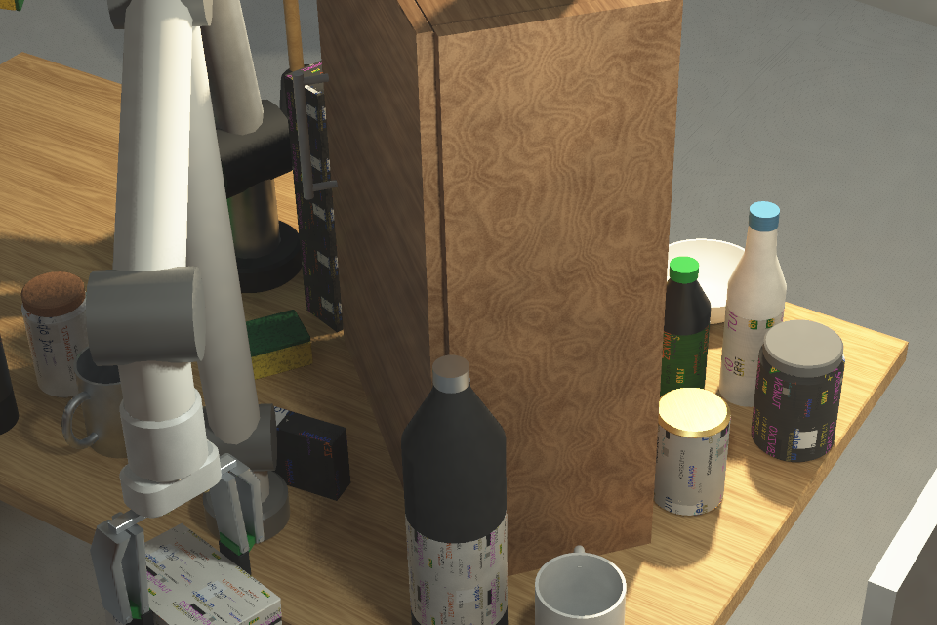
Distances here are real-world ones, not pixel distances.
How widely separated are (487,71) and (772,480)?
2.054ft

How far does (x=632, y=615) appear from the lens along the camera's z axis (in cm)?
158.2

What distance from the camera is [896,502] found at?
2931 mm

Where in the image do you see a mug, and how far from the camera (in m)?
(580, 591), 1.541 m

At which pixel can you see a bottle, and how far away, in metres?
[455, 504], 1.416 metres

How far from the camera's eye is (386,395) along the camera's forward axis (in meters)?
1.717

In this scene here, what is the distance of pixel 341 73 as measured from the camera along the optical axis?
161.7 centimetres

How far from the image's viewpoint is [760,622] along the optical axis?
2717 millimetres

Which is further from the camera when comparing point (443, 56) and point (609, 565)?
point (609, 565)

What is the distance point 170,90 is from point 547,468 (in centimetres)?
54.6

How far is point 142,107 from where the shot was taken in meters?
1.185

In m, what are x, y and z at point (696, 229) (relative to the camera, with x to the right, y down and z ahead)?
(0.481, -0.174, 3.610)

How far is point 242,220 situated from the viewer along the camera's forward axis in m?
1.966

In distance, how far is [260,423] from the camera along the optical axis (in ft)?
5.278

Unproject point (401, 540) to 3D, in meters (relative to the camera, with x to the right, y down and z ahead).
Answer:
(-0.065, 0.222, 1.668)

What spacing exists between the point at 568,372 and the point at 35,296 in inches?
24.43

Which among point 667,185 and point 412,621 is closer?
point 667,185

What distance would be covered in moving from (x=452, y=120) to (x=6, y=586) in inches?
70.12

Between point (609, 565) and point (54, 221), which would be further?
point (54, 221)
